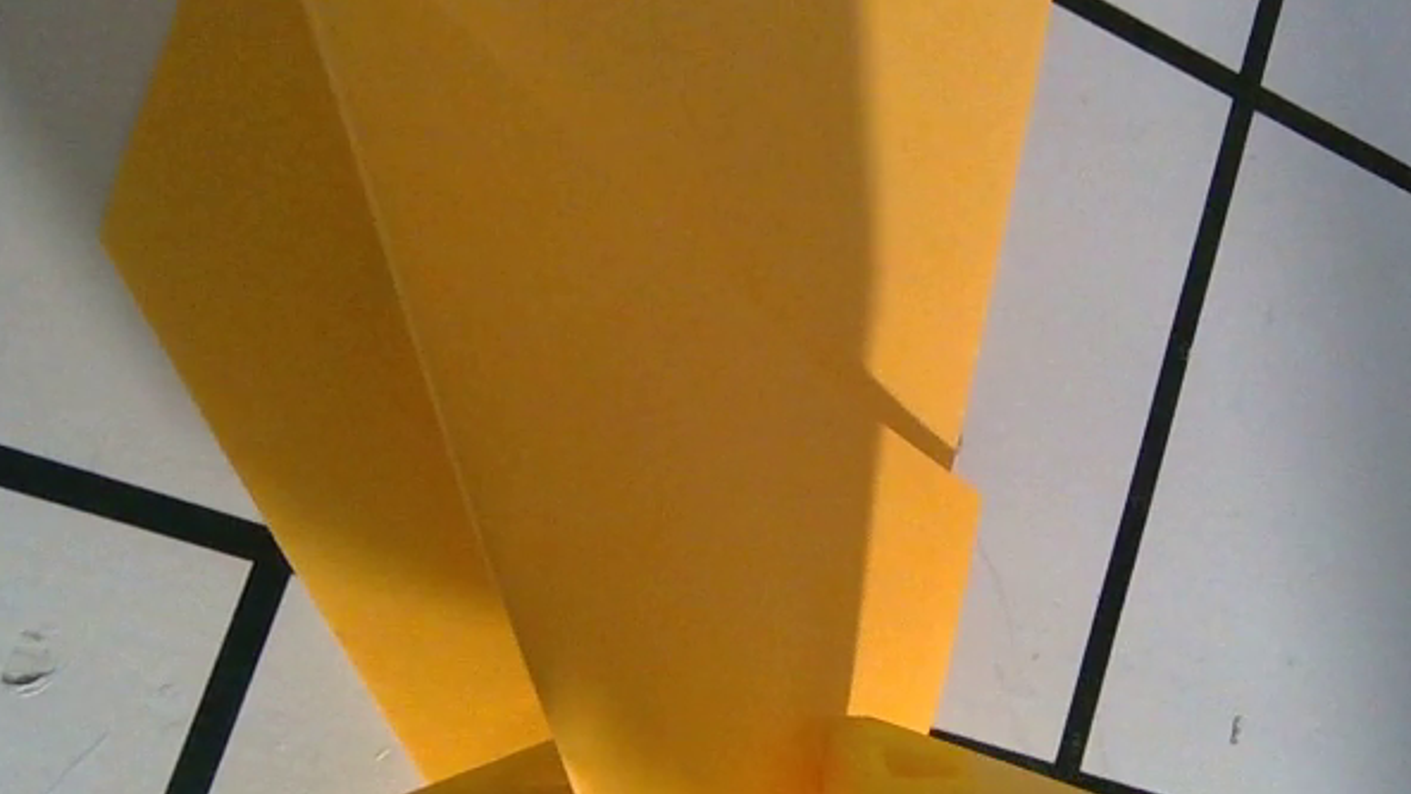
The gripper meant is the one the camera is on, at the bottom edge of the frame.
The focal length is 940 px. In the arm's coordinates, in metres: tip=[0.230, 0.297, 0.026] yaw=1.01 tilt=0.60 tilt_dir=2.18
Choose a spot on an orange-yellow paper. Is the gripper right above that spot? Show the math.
Orange-yellow paper: at (701, 172)
Going straight down, the gripper lands at: (693, 736)
Error right in the image ~ 0.000 m
Error up in the image ~ 0.064 m
Image right, in the arm's axes = (cos(yaw), sin(yaw)) = (cos(1.01), sin(1.01)) = (0.532, 0.847)
Image up, in the arm's axes = (-sin(yaw), cos(yaw)) = (-0.847, 0.532)
Move = error right * image right + error up * image up = 0.000 * (0.532, 0.847) + 0.064 * (-0.847, 0.532) = (-0.054, 0.034) m
New position = tip + move = (0.230, 0.297) + (-0.054, 0.034) = (0.176, 0.331) m
Length of the move = sqrt((-0.054)**2 + 0.034**2) = 0.064 m
Lined up (within 0.02 m)? 0.064 >= 0.02, so no
